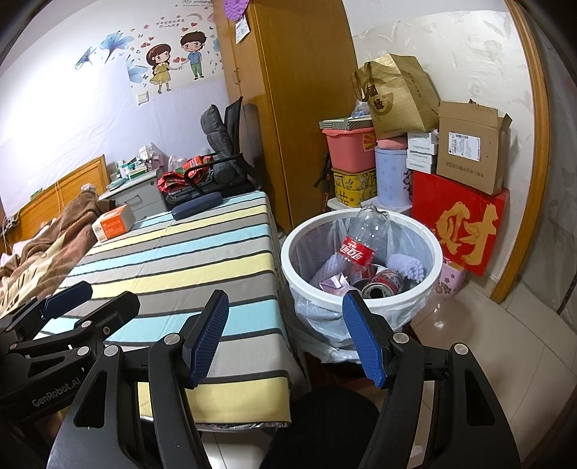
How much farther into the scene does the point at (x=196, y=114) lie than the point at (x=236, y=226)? 91.9 cm
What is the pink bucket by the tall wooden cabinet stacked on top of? A yellow patterned container
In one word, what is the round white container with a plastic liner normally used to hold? Trash
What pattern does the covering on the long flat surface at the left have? It has wide stripes in grey, light blue and pale yellow, separated by dark bands.
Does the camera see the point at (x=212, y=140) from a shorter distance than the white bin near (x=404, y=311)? nope
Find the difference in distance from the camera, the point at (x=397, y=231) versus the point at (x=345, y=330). 12.9 cm
